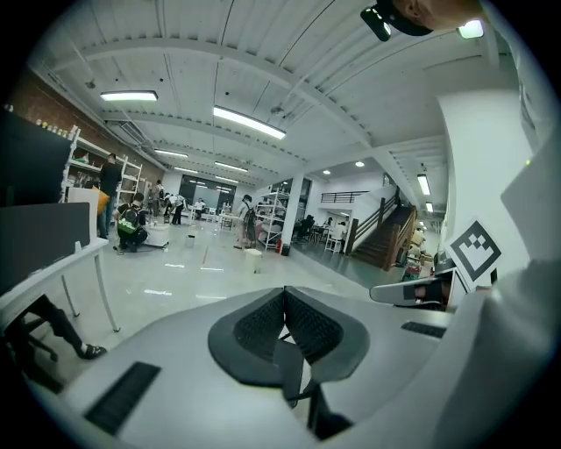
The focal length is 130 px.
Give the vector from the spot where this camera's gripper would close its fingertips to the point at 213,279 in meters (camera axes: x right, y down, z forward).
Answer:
(-1.060, 0.830, 1.702)

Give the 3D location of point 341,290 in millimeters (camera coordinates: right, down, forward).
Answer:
(1100, 1284, 2191)

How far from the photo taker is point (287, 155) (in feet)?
11.27

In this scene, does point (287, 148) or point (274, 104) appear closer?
point (274, 104)

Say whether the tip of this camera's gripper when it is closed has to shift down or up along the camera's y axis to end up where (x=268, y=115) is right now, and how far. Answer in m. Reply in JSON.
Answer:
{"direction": "up", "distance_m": 1.971}

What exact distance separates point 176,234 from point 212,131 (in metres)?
3.05

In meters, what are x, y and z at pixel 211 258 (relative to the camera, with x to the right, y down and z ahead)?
(-1.482, 0.769, 2.553)

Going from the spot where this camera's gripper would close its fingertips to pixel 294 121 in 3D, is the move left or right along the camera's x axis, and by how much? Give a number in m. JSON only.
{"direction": "right", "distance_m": 0.226}

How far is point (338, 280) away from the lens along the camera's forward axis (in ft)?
7.60

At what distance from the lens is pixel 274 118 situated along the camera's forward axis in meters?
2.10

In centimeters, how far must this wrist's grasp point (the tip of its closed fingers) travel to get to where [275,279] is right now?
241.5

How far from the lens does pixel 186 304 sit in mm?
1129

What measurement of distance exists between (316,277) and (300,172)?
3.02 metres

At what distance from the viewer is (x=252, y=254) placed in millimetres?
2310

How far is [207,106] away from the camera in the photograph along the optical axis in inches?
72.12

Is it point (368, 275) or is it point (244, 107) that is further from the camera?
point (368, 275)

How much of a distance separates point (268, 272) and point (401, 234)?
4.15 meters

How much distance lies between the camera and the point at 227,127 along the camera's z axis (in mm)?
2543

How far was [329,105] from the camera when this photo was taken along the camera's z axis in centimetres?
139.3

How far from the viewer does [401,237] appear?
11.151 ft

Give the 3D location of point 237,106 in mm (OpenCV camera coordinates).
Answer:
(-772, -2017, 1827)

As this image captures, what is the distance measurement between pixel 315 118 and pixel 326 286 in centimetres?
306.9

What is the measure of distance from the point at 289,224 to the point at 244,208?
4.954 ft

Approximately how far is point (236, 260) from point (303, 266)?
1666mm

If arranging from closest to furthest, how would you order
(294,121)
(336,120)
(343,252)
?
(336,120) → (294,121) → (343,252)

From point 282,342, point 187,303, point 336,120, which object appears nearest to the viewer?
point 282,342
